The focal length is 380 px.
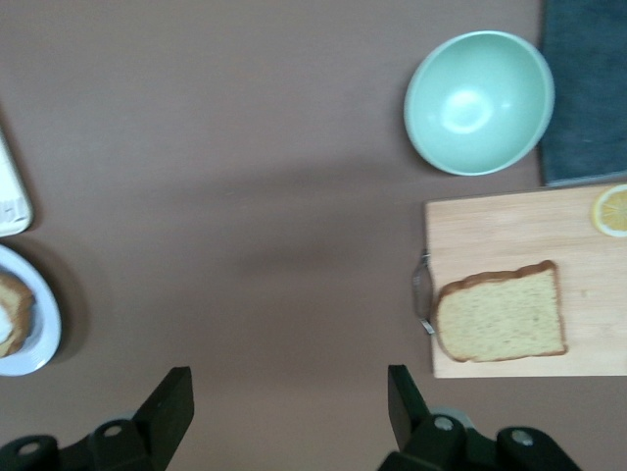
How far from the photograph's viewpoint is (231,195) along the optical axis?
1.582 ft

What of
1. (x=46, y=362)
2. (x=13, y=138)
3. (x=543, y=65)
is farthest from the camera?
(x=46, y=362)

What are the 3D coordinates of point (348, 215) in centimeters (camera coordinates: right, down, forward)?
(4.0, -2.6, 46.8)

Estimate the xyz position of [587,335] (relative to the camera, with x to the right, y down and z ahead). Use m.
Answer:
(0.327, 0.118, 0.452)

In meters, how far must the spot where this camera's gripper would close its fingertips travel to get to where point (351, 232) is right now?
0.321

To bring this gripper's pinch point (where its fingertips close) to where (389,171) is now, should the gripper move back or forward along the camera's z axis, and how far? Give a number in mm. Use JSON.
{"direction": "forward", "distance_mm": 283}

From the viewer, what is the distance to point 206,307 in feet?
1.753

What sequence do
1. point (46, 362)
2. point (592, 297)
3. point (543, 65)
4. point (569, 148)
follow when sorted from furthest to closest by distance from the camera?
point (46, 362)
point (592, 297)
point (569, 148)
point (543, 65)

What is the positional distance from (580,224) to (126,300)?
0.597 m

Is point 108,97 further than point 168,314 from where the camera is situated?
No

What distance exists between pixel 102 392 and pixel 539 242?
0.675 metres

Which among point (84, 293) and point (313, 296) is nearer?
point (313, 296)

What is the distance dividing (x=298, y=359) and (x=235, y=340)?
3.70 inches

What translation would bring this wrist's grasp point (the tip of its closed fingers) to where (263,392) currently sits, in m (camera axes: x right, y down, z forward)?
(-0.067, 0.170, 0.396)

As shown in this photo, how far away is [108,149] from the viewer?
19.29 inches

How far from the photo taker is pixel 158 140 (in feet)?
1.565

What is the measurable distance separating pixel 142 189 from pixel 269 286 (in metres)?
0.211

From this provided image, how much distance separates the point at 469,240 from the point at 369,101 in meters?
0.198

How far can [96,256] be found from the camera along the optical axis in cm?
53.9

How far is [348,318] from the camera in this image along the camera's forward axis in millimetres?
506

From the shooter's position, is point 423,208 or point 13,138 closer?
point 423,208

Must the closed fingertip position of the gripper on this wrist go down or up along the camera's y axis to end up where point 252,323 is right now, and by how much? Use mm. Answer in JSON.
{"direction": "down", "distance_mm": 61}

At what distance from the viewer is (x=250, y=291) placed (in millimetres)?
517

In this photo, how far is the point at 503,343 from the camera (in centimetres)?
45.5

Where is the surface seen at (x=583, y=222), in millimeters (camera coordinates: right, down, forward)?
(297, -16, 417)

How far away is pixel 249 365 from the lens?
0.550 metres
